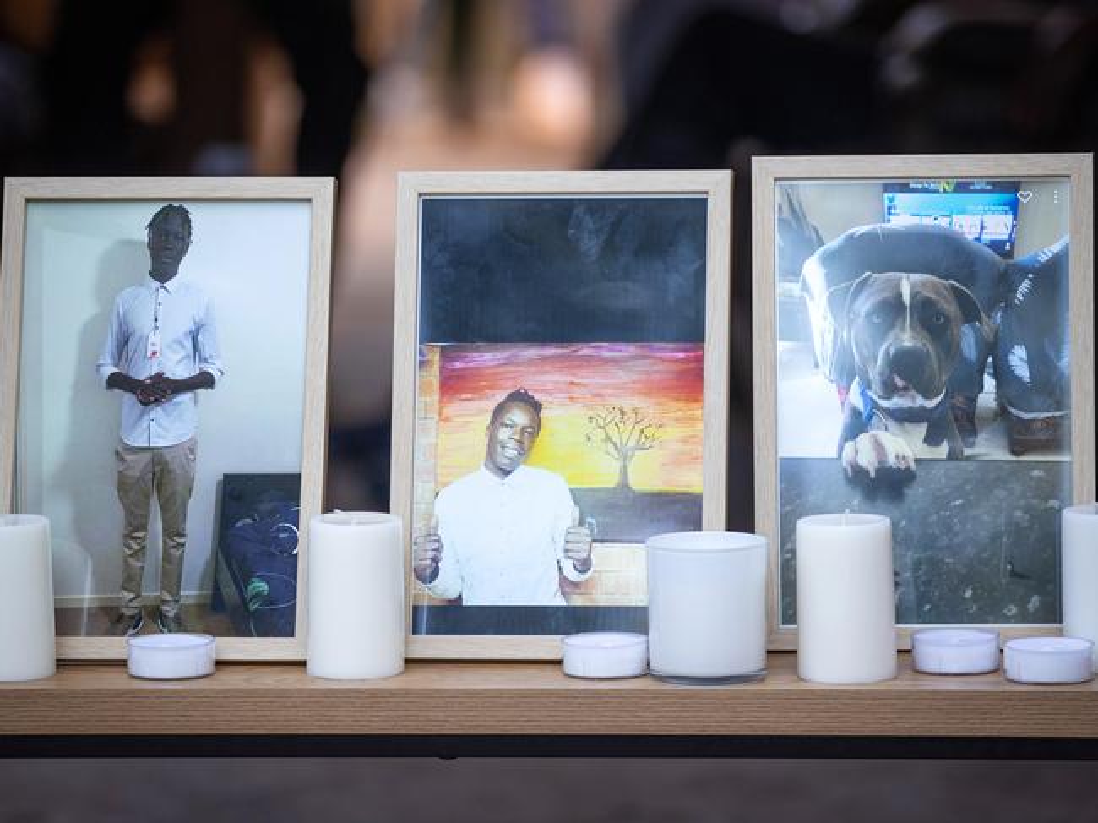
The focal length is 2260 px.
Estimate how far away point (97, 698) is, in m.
1.52
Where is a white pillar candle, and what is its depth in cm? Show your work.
Pixel: (845, 599)
Opposite edges: (843, 514), (847, 681)
Apparent span = √((847 − 843)² + (681 − 514)²) = 167 px
Real span ≈ 11.2 cm
Depth = focal length × real span ÷ apparent span = 2260 × 11.2 ÷ 167 = 151.6 cm
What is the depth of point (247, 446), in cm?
161.2
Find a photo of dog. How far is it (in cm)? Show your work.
Pixel: (929, 384)
Opposite edges: (899, 181), (963, 621)
Apparent span = √((963 − 899)² + (621 − 181)²) = 445 px
Real span ≈ 31.6 cm
Depth = focal length × real span ÷ apparent span = 2260 × 31.6 ÷ 445 = 160.5 cm
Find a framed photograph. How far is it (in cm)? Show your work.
Pixel: (554, 397)
Opposite edges: (507, 658), (595, 174)
Apparent span = √((595 − 507)² + (658 − 174)²) = 492 px
Real span ≈ 35.0 cm
Depth = focal length × real span ÷ apparent span = 2260 × 35.0 ÷ 492 = 160.8 cm
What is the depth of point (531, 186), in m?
1.62
